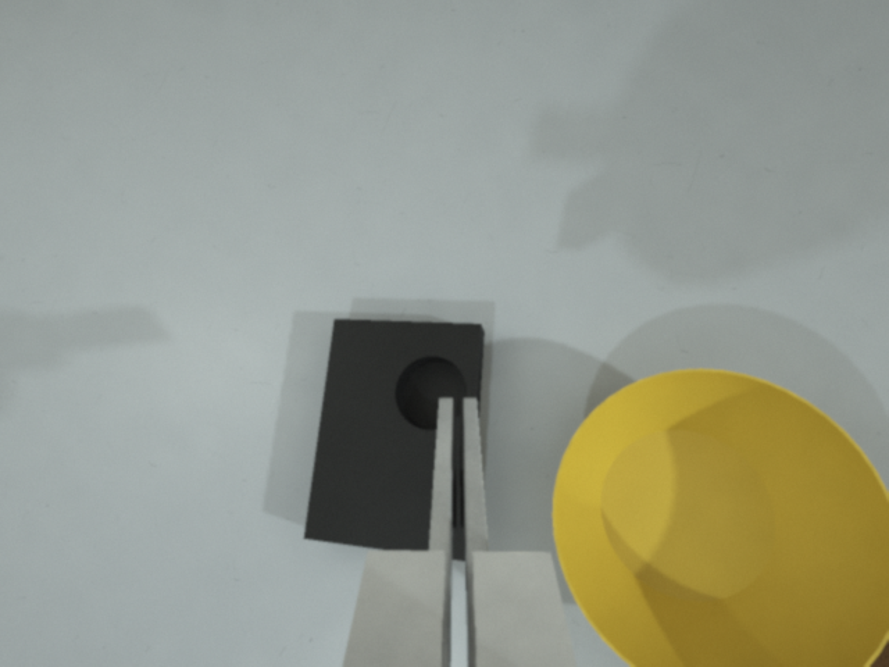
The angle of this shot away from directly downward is 17°.
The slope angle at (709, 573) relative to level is 0°.
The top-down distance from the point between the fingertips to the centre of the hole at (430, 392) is 38 mm.
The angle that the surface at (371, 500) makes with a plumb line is 90°.
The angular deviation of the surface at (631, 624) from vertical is 32°.
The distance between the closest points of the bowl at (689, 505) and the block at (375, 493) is 48 mm.
